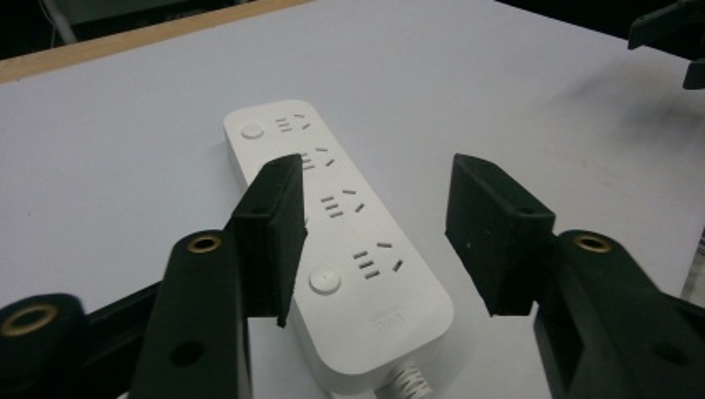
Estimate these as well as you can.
Does the strip at (333, 241) or the point at (439, 330) sit farther from the camera?
Answer: The strip at (333, 241).
Given the point at (150, 260) and the point at (551, 361), return the one closer to the camera.
Answer: The point at (551, 361).
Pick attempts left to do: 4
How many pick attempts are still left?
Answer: There are 4 pick attempts left.
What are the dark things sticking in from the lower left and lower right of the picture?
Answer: Gripper fingers
Is the point at (629, 301) set back farther from the camera than the point at (456, 364)?
Answer: No.
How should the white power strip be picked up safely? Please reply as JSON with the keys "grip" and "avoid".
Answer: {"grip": "hold it by the long sides of its body", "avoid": "pulling on the cord or pressing the buttons"}
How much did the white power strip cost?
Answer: Can't tell from the photo
For this image, determine the depth of the point at (614, 266).
Answer: 6.9 centimeters.
